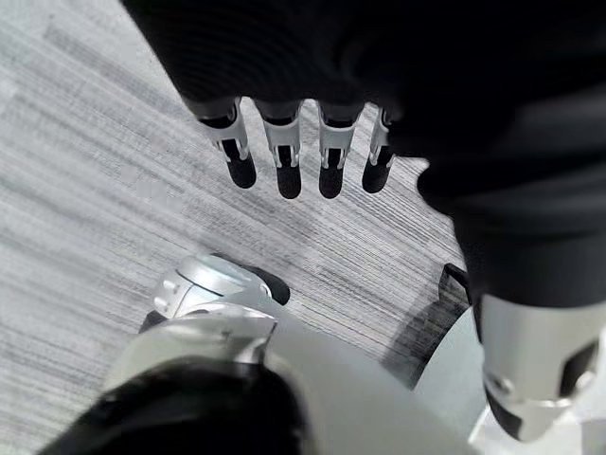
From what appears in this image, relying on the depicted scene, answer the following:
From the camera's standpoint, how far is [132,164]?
48.3cm

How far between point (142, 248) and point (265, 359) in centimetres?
42.9

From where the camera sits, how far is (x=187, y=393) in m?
0.125

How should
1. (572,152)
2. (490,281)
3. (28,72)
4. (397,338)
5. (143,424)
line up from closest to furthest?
(572,152) → (490,281) → (143,424) → (28,72) → (397,338)

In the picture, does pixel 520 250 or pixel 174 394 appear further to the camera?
pixel 174 394

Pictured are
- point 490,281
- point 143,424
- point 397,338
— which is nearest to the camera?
point 490,281

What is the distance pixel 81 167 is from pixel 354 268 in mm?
492

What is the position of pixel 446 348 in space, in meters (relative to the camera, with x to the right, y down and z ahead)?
(0.227, 0.172, 0.493)

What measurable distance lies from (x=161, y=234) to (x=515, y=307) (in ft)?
1.724

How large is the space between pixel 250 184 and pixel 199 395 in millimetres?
119

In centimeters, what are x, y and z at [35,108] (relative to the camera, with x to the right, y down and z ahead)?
(-41.5, -20.6, 44.6)

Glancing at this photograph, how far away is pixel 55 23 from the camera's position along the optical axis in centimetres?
44.2

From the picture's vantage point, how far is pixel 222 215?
1.709ft

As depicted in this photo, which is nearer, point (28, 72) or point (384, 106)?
point (384, 106)

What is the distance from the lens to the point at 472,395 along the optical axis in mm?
411

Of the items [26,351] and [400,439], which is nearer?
[400,439]

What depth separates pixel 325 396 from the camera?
153 millimetres

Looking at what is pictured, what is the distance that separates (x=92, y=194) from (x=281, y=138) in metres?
0.460

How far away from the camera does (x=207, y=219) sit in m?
0.516

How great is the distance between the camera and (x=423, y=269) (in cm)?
61.8

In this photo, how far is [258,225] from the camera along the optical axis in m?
0.537

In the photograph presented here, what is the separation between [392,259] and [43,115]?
0.635m

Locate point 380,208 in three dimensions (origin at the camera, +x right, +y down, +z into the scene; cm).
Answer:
(13.9, -7.2, 58.4)
